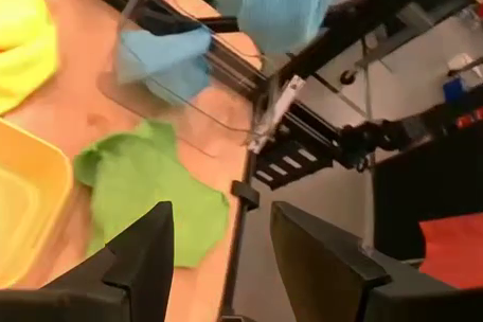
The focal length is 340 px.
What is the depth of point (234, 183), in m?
0.568
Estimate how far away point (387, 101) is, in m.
3.333
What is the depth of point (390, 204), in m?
2.320
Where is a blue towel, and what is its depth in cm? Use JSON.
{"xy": [161, 61], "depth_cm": 45.7}
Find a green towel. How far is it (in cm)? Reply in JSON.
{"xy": [130, 168], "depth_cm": 43.9}
